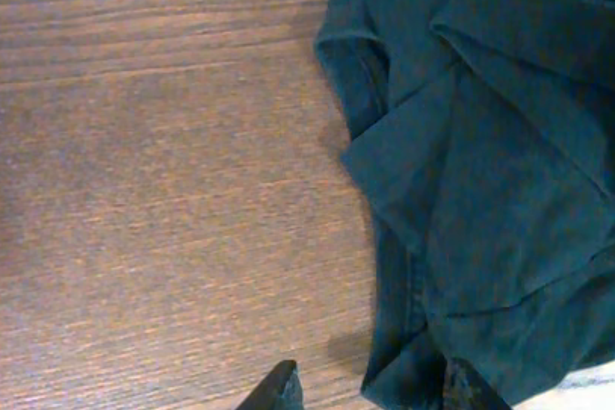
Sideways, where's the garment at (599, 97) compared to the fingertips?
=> Right: 9.4 centimeters.
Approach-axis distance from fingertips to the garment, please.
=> About 13.6 centimeters.
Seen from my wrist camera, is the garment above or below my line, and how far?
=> Up: 2.5 centimeters.
